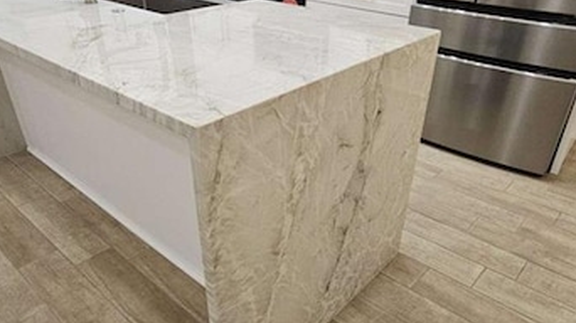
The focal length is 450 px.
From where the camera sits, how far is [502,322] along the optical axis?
1.51 m

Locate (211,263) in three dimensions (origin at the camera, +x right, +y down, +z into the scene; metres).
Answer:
(-0.16, 0.21, 0.93)

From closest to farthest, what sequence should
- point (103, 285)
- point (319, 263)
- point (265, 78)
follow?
point (265, 78) → point (319, 263) → point (103, 285)

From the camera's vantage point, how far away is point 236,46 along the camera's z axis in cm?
116

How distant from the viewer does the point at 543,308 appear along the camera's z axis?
61.7 inches

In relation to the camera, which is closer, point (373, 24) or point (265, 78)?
point (265, 78)

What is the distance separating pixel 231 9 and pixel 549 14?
148 centimetres

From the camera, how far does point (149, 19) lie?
1421 mm

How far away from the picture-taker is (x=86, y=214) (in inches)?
79.0

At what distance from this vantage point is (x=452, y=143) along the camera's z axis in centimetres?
257

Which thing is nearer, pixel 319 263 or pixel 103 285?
pixel 319 263

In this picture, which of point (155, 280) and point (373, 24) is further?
point (155, 280)

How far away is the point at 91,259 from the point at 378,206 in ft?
3.68

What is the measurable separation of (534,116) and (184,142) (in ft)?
5.94

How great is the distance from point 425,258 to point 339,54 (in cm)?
103

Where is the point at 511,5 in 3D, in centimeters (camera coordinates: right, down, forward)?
(104, -72, 210)

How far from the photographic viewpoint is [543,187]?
230 cm

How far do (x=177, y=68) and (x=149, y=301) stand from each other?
0.93 metres

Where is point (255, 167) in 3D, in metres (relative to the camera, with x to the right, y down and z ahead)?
(-0.07, 0.01, 0.92)

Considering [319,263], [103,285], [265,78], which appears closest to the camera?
[265,78]

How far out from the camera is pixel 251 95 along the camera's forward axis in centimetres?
87

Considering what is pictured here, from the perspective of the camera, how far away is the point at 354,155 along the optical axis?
1.24m

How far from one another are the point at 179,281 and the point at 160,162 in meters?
0.49
